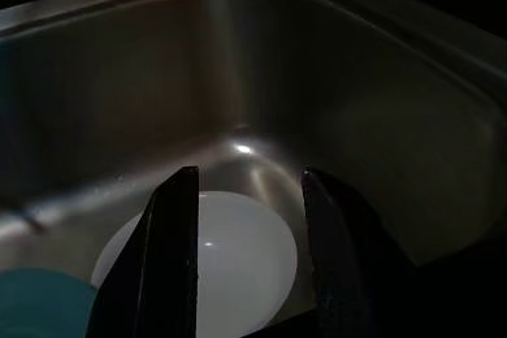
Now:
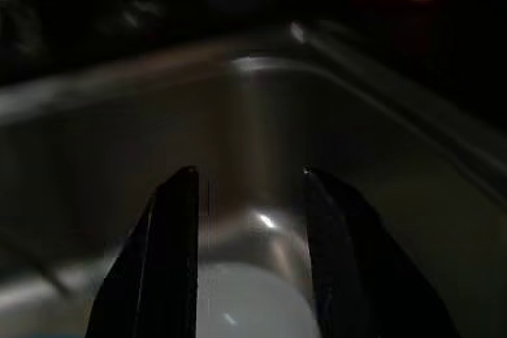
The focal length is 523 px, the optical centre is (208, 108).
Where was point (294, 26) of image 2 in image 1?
out of view
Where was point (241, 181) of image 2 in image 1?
[215, 109]
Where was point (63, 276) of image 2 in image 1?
[36, 212]
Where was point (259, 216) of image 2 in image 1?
[236, 145]
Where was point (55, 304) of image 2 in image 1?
[29, 240]
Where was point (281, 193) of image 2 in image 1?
[259, 120]
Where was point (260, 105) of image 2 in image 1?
[233, 28]
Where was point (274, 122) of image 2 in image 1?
[248, 45]
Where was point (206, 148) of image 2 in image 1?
[178, 76]
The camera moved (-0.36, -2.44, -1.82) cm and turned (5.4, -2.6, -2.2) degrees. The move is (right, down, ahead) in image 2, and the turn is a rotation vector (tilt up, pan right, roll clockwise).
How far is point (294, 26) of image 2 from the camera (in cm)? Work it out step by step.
In image 1: out of view, so can't triangulate
Depth ≈ 50.6 cm
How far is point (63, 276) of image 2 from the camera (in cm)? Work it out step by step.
In image 1: (36, 212)
Lens distortion: small
With the camera's turn undone = (36, 212) rotated by (-5.4, 2.6, 2.2) degrees = (54, 256)
Parallax in y = 256 − 276 = -20 px
Pixels from centre = 256 − 108 = 148 px
Depth = (focal length × move down − pixels from centre × move ahead) ÷ parallax = (523 × (-2.44) − 148 × (-1.82)) ÷ (-20) = (-1276.12 − (-269.36)) ÷ (-20) = -1006.76 ÷ (-20) = 50.3 cm
